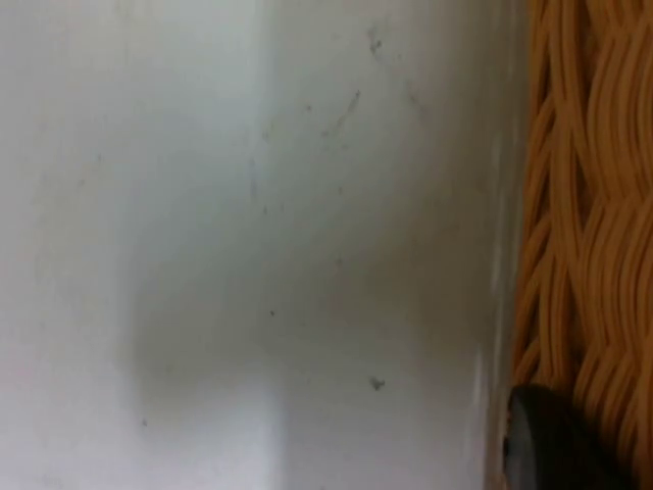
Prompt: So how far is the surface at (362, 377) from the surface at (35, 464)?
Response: 64 mm

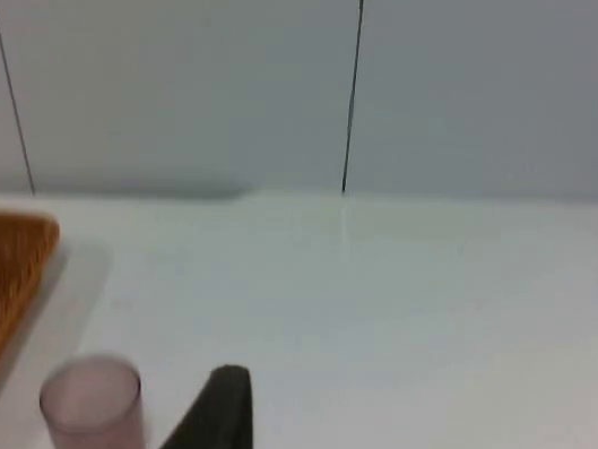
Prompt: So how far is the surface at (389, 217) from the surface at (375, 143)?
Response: 94 mm

